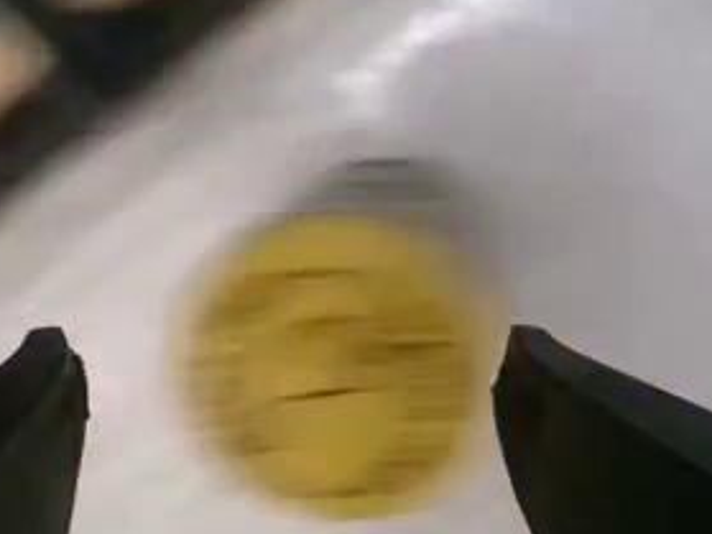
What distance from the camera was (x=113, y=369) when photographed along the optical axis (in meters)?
0.237

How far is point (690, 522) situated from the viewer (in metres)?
0.075

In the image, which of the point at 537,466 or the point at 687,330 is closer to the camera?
the point at 537,466

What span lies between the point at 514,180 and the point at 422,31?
1.74 inches

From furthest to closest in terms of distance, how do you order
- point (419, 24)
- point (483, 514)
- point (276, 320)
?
point (483, 514) → point (419, 24) → point (276, 320)

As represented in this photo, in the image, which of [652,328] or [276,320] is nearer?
[276,320]

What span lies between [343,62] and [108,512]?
5.87 inches

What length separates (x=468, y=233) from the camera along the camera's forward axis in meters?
0.222

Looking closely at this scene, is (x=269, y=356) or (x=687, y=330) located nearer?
(x=269, y=356)

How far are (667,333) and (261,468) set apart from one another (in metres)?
0.130

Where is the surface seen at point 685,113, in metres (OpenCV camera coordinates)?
(0.077, -0.037, 0.212)

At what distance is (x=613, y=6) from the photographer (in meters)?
0.209

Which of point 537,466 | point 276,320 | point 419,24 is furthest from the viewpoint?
point 419,24

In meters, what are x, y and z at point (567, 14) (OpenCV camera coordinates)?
(0.050, -0.062, 0.210)

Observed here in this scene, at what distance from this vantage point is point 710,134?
212 millimetres

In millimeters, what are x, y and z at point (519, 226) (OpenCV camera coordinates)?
(40, -11, 220)

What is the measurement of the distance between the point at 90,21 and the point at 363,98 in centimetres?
7.3

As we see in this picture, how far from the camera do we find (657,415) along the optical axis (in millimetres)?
85

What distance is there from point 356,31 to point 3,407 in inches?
6.26

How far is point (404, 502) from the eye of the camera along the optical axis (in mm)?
129

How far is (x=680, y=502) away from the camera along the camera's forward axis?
0.249ft

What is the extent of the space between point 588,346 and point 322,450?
116 mm

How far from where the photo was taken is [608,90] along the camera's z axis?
0.212 metres
